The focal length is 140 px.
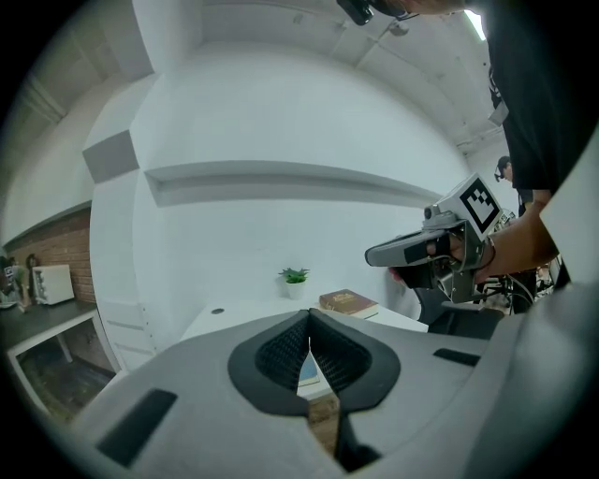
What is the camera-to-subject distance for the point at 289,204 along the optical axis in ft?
2.682

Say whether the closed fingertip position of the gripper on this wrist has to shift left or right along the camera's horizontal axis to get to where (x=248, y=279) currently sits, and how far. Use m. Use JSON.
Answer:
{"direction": "left", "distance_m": 0.301}

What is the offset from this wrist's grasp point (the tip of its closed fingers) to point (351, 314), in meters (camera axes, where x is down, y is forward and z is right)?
(0.211, 0.335, 0.165)

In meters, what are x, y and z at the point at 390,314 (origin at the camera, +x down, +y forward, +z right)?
(0.293, 0.458, 0.344)

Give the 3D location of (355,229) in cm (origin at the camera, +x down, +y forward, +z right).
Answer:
(-6.8, 94.7, 37.0)

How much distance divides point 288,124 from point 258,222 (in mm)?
583

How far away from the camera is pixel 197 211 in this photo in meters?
0.662

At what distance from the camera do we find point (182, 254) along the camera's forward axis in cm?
62.9

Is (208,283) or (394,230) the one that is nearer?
(208,283)

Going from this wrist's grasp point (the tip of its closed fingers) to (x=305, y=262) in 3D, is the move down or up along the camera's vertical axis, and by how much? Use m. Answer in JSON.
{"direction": "down", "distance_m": 0.084}

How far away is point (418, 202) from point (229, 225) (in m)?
1.740

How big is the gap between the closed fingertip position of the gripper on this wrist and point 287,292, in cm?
73.5

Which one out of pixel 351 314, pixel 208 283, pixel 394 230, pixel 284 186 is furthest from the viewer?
pixel 394 230

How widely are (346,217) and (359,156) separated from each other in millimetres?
413

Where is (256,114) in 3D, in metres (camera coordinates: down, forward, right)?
(-0.699, 0.617, -0.251)

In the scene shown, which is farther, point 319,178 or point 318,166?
point 319,178

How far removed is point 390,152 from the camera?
90.3 centimetres

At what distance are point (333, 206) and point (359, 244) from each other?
32.9cm

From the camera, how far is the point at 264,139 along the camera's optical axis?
0.627 m

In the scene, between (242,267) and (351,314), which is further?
(242,267)

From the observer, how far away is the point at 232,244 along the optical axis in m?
0.715

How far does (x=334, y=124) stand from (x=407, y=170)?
727 millimetres

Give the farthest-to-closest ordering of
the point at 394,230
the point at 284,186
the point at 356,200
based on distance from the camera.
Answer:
the point at 394,230
the point at 356,200
the point at 284,186

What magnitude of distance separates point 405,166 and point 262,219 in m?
1.215

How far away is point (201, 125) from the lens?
53.0 centimetres

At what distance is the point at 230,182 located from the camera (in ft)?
2.359

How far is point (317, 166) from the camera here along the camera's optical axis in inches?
28.93
